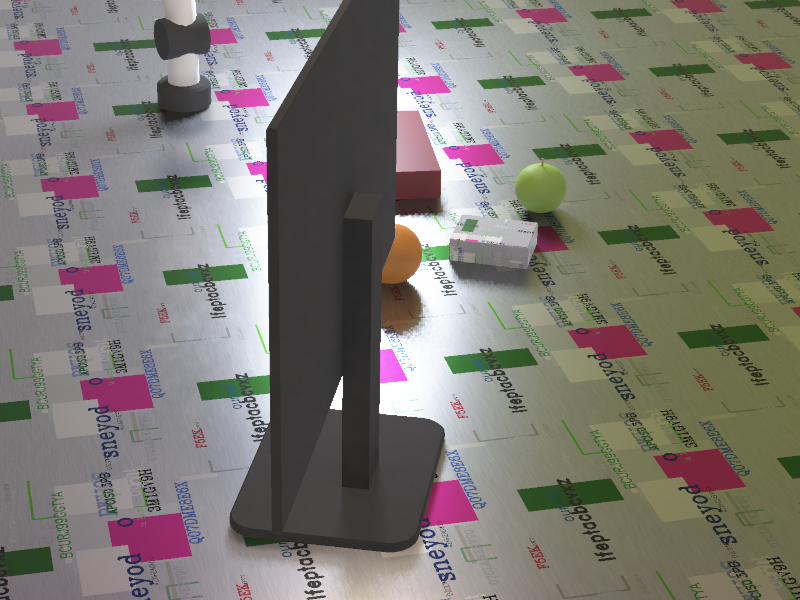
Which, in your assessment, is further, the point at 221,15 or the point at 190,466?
the point at 221,15

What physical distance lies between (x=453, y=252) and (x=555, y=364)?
0.259 meters

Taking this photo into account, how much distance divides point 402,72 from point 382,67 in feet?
3.178

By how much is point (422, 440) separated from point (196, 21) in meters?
0.932

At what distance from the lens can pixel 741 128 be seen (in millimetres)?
2547

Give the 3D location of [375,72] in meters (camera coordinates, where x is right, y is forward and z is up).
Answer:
(-0.022, 1.713, 0.206)

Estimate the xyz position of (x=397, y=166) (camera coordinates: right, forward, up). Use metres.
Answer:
(-0.003, 2.316, 0.164)

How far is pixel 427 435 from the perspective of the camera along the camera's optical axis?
5.928 ft

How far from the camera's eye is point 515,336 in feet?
6.591

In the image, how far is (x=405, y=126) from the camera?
243.2cm

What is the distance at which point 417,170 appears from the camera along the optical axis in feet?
7.565

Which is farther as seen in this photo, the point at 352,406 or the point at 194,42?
the point at 194,42

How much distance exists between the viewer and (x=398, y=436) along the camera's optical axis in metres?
1.804

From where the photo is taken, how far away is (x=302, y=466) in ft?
4.991

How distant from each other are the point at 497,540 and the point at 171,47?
1075 millimetres

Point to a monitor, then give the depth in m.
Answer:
[335,306], 1.611 m

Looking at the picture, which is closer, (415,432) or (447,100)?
(415,432)

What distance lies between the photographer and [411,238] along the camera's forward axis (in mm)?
2088
